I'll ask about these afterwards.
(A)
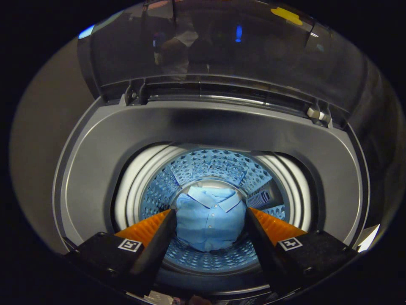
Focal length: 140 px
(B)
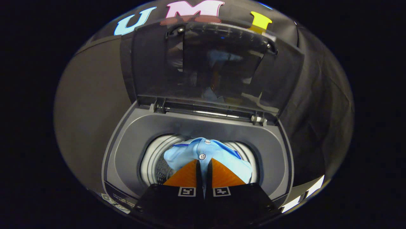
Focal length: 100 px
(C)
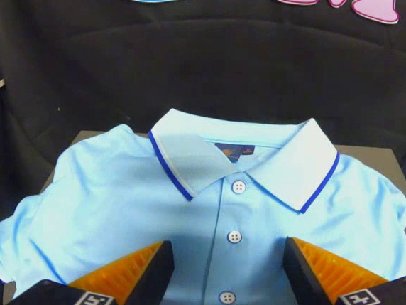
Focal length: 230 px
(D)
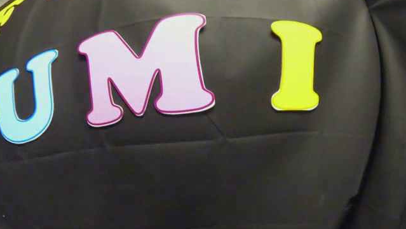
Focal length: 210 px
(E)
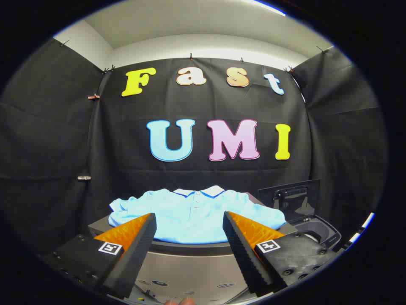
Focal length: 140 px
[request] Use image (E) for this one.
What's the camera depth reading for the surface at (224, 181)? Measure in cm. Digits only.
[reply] 90.3
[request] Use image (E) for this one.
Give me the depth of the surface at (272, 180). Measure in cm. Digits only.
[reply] 92.4
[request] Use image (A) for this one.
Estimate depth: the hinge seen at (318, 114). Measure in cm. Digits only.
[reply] 12.5
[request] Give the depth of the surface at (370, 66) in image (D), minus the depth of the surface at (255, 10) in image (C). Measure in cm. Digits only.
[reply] 8.8
